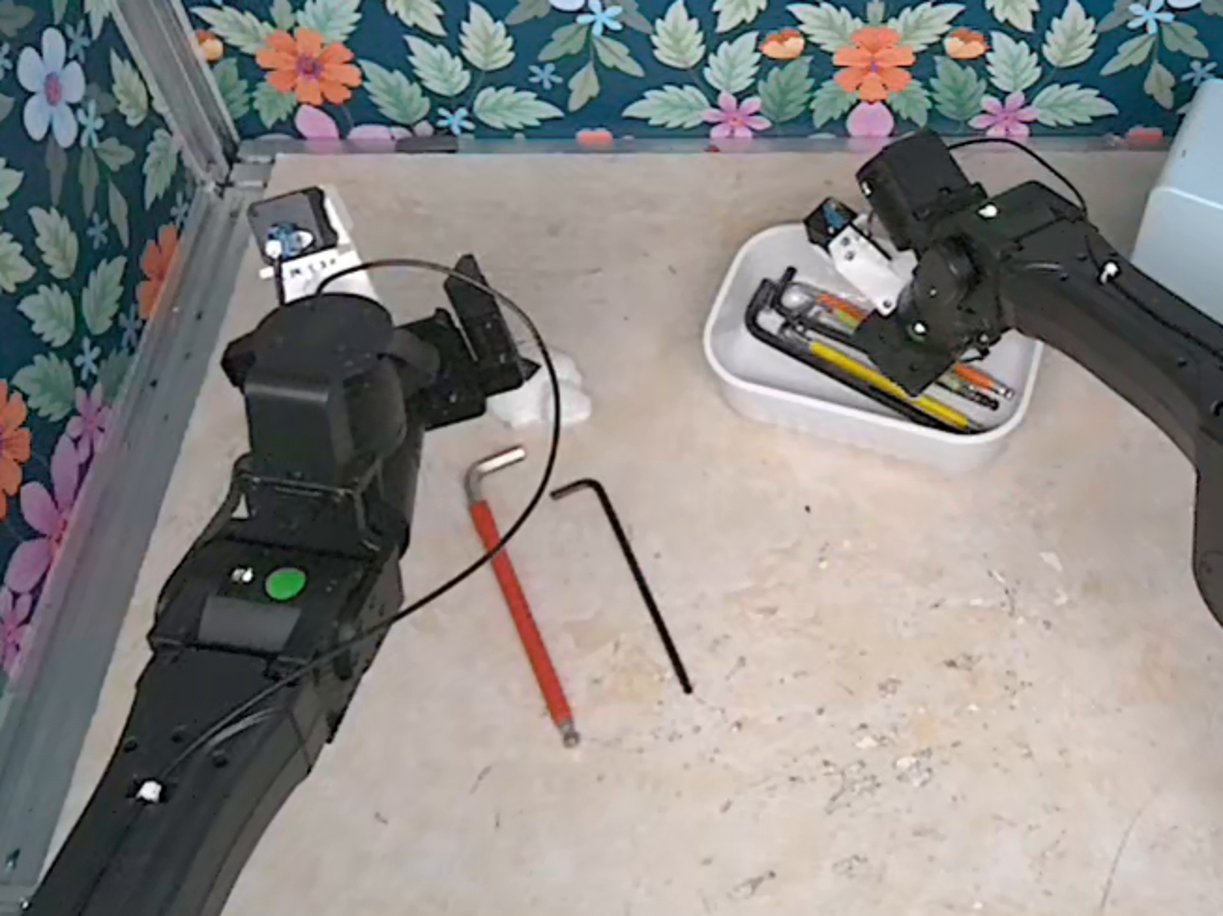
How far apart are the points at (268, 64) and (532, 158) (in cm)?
23.9
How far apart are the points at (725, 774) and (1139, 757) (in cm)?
26.9
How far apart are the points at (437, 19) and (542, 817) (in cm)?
64.6
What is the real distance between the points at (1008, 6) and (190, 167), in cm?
74.7
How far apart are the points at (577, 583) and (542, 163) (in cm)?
41.7
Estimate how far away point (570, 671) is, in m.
0.929
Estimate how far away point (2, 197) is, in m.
0.973
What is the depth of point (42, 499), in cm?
101.7
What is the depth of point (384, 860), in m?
0.850
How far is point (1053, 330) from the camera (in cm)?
76.8
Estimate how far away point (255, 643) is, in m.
0.535
